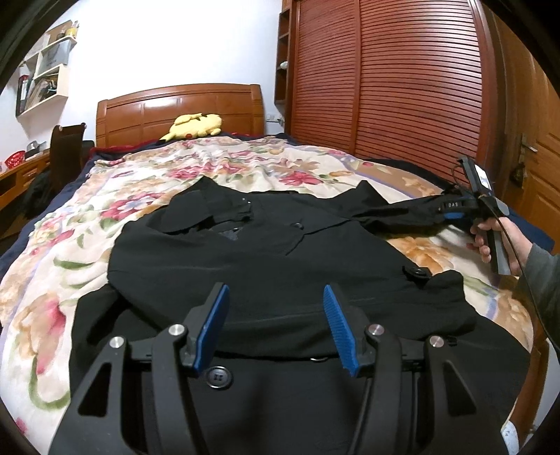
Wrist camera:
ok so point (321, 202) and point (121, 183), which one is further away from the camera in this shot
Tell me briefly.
Point (121, 183) is further.
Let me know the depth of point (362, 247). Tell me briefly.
Estimated at 323 mm.
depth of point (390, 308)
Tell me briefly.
Estimated at 197 mm.
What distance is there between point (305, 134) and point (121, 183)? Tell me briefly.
Best guess: 1239 mm.
